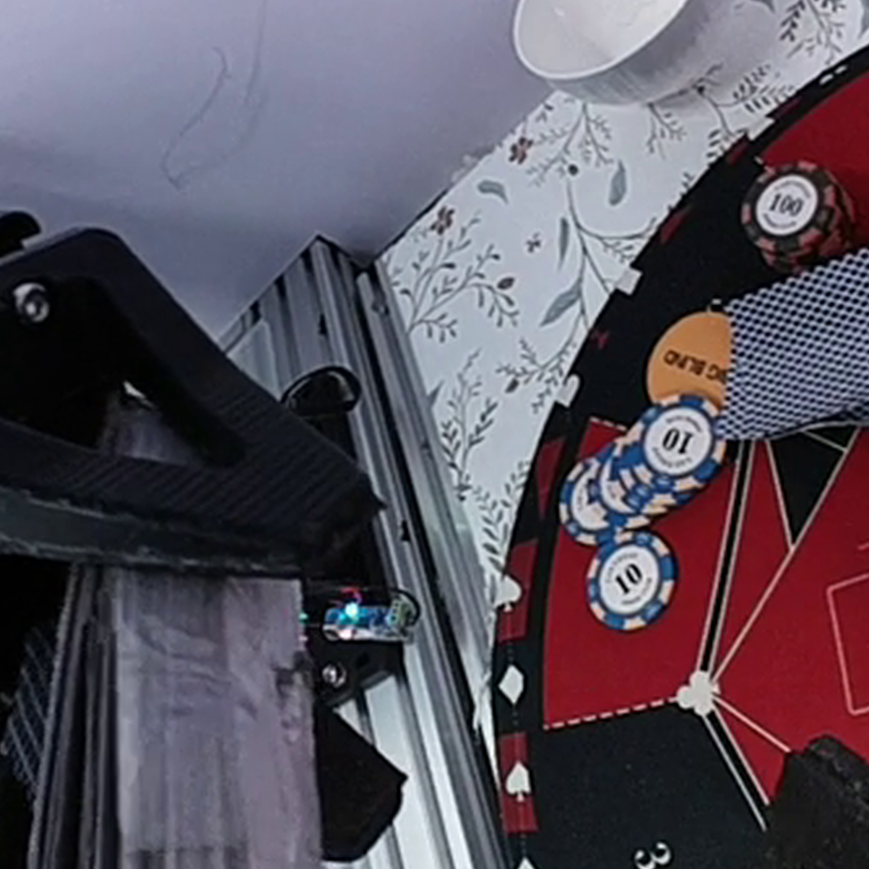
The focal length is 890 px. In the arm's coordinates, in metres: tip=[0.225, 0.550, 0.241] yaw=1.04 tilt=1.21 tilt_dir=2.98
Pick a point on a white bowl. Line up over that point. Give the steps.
White bowl: pixel (623, 14)
Spot straight below the gripper: (403, 807)
Error right in the picture ≈ -0.011 m (as if seen from straight overhead; perspective puts the point's pixel right of the landing spot)
Error up in the picture ≈ 0.378 m
Picture right, in the arm's axes = (cos(yaw), sin(yaw)) = (cos(1.04), sin(1.04)) = (0.506, 0.862)
Picture up, in the arm's axes = (-sin(yaw), cos(yaw)) = (-0.862, 0.506)
Move = error right · picture right + error up · picture up = -0.011 · (0.506, 0.862) + 0.378 · (-0.862, 0.506) = (-0.331, 0.182) m
Target = tip + move = (0.225, 0.550) + (-0.331, 0.182) = (-0.106, 0.732) m
Distance to move = √((-0.331)² + 0.182²) = 0.378 m
Lined up before moving (within 0.02 m)? 0.378 ≥ 0.02, so no
